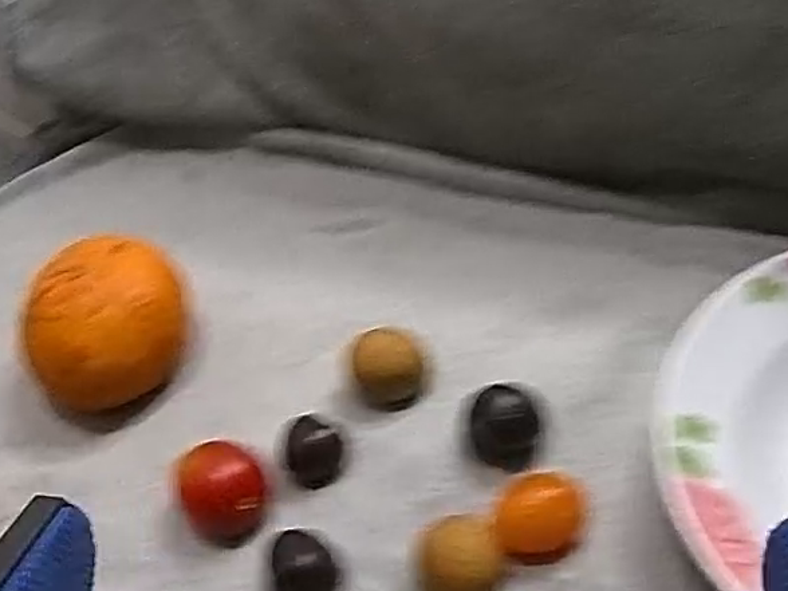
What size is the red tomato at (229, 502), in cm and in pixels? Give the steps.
Actual span: about 3.5 cm
Opposite edges: (200, 443), (248, 539)
Span in pixels = sqrt((248 - 200)^2 + (539 - 443)^2) = 107 px
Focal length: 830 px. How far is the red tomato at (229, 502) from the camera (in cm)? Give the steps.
Depth = focal length * actual span / span in pixels = 830 * 3.5 / 107 = 27.1 cm
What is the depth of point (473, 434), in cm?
26.3
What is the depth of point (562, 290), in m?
0.327
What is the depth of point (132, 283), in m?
0.299
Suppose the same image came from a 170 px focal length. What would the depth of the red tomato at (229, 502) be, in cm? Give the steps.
Depth = focal length * actual span / span in pixels = 170 * 3.5 / 107 = 5.6 cm
